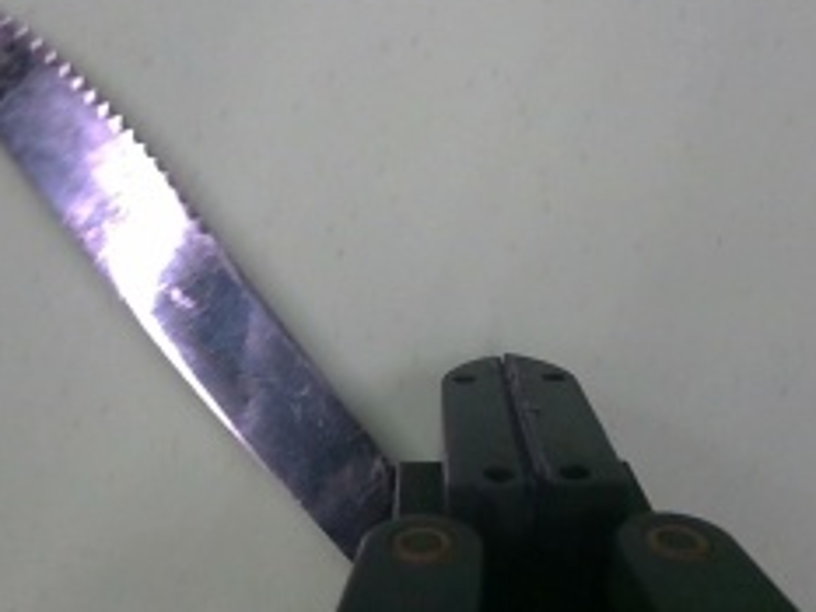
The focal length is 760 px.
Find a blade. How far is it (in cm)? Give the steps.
Location: (103, 183)
Edges: (99, 265), (182, 200)
Size in the image = √((182 − 99)² + (265 − 200)²) = 105 px
Actual size ≈ 1.6 cm
Depth = focal length × actual size ÷ size in the image = 760 × 1.6 ÷ 105 = 11.6 cm
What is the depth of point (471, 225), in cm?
12.1
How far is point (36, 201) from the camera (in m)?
0.115
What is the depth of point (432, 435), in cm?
10.5
